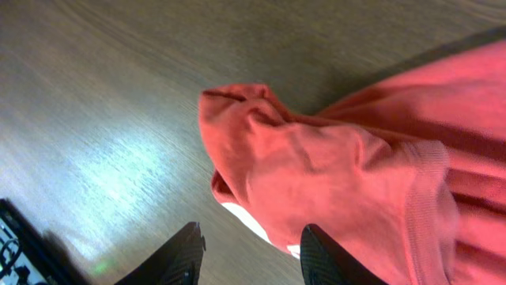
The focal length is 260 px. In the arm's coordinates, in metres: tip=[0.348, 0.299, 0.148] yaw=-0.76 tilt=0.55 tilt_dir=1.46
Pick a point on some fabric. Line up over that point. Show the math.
Fabric: at (382, 169)
Where the gripper would land: (294, 194)
Gap right in the image: about 0.053 m
Gap up in the image: about 0.018 m
Image right, in the arm's axes = (cos(yaw), sin(yaw)) = (cos(-0.76), sin(-0.76)) = (0.725, -0.689)
Image up, in the arm's axes = (-sin(yaw), cos(yaw)) = (0.689, 0.725)
Move = gap right * image right + gap up * image up = 0.053 * (0.725, -0.689) + 0.018 * (0.689, 0.725) = (0.051, -0.023) m
Target = tip + move = (0.348, 0.299) + (0.051, -0.023) = (0.399, 0.276) m
Length of the move = sqrt(0.051^2 + (-0.023)^2) = 0.056 m
Already lined up (within 0.02 m)? 0.056 >= 0.02, so no
